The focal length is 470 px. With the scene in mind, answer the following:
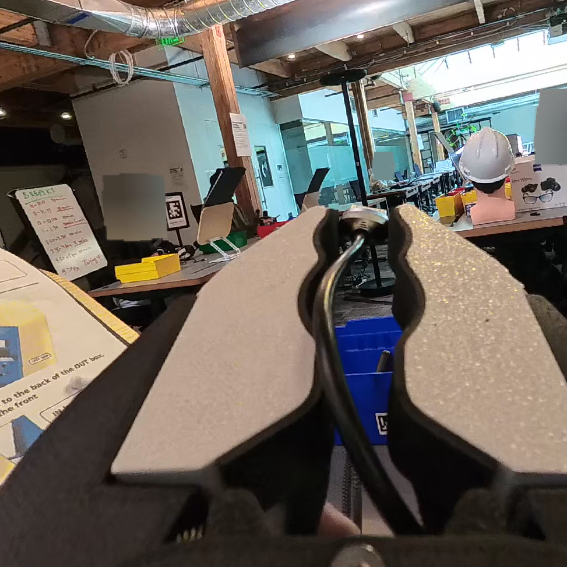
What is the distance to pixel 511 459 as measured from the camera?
61 mm

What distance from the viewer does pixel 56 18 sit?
3766mm

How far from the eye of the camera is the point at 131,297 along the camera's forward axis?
277.3cm

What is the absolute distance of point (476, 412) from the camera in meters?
0.068

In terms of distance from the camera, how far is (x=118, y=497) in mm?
67

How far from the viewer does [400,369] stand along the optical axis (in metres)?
0.076

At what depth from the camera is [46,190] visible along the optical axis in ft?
5.583
